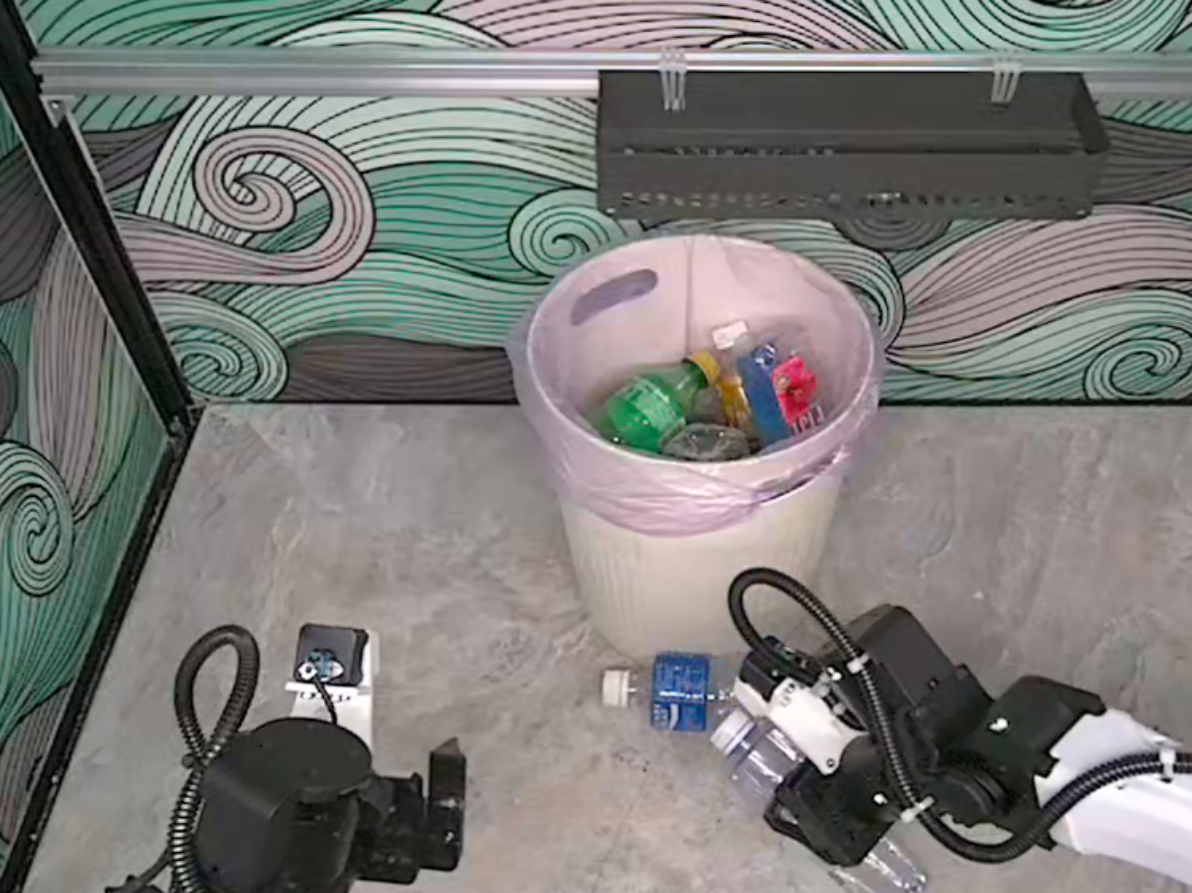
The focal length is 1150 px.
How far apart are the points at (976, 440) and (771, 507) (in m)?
0.451
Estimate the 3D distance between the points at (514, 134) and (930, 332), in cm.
47.4
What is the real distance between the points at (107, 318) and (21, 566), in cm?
27.9
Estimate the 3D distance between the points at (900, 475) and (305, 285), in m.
0.628
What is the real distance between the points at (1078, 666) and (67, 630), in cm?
92.4
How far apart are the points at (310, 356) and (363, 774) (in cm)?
78.7
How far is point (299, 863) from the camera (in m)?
0.515
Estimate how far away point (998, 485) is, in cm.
117.5
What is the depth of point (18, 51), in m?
0.941
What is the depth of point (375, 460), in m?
1.190
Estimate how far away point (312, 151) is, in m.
1.053
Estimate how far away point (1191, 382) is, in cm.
125.5
